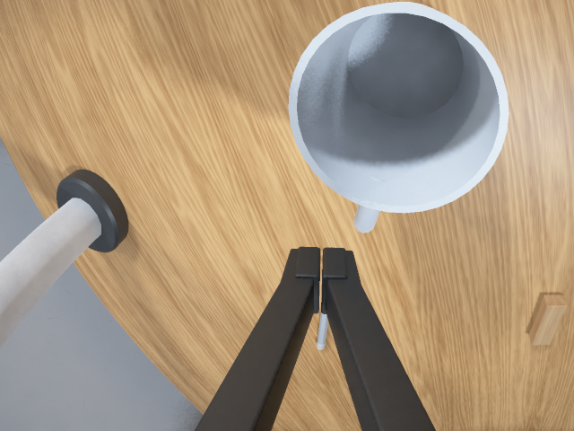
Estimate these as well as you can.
| end effector centering move for the block at (547, 320) | right 19cm / down 12cm |
| the mug at (398, 109) horizontal offset from tool tip | right 5cm |
| offset to the surface at (318, 161), gripper frame | left 0cm / up 4cm / forward 1cm |
| the surface at (142, 303) lateral displacement from the gripper axis | left 22cm |
| fingertips to the surface at (317, 57) | left 0cm / up 8cm / forward 2cm |
| the block at (547, 320) ahead of fingertips along the gripper's axis | 7cm |
| vertical aim offset for the surface at (142, 303), gripper frame | down 21cm |
